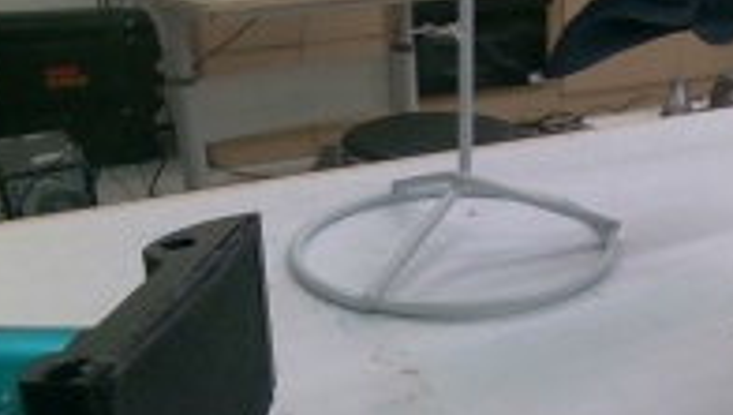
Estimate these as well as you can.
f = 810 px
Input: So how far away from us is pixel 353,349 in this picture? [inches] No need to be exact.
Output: The depth is 11 inches.
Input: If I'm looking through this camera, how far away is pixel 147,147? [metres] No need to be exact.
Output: 2.31 metres.
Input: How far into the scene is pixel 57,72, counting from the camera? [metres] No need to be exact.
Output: 2.29 metres.
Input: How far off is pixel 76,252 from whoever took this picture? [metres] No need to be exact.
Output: 0.40 metres from the camera.
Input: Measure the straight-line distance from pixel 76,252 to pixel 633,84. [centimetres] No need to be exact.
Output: My estimate is 233 centimetres.
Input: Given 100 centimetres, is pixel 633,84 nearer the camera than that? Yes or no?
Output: No
